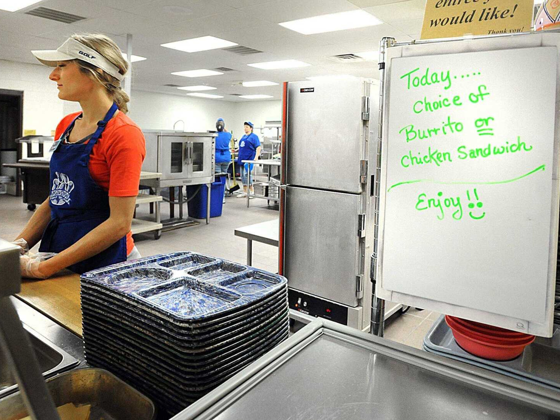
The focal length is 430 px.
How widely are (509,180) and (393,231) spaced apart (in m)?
0.24

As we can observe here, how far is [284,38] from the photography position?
6676mm

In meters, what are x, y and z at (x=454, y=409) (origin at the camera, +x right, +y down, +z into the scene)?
(0.29, 0.33, 0.71)

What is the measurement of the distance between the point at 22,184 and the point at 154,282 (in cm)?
1032

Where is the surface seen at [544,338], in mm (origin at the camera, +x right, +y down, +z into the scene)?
(733, 356, 1185)

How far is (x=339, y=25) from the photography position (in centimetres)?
589

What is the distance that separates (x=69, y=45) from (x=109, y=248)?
72cm

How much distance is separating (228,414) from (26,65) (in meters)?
11.4

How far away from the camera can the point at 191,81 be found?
39.3ft

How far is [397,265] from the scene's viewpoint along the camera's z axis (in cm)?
92

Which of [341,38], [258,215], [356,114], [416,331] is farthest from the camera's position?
[258,215]

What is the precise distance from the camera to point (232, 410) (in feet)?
2.25

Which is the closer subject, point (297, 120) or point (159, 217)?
point (297, 120)

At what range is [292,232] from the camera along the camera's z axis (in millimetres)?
3098

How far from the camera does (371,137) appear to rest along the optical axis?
2.75m

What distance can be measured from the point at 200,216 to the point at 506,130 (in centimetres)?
683

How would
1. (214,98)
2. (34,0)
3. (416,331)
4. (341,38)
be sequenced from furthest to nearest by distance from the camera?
(214,98) → (341,38) → (34,0) → (416,331)

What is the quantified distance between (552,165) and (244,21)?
568 cm

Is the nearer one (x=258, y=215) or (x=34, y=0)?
(x=34, y=0)

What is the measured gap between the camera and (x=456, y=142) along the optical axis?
2.73 feet

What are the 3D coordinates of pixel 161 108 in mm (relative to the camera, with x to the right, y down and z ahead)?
(-4317, -3715, 15562)

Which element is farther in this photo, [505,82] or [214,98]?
[214,98]

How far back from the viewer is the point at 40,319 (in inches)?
49.6
